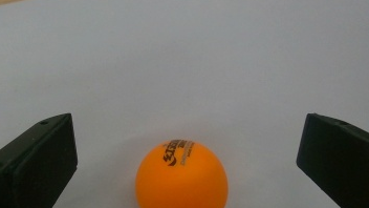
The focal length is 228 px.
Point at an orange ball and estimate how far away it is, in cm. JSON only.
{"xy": [181, 186], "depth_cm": 8.5}
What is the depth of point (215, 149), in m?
0.133
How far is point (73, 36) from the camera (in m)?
0.166
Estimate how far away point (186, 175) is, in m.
0.085
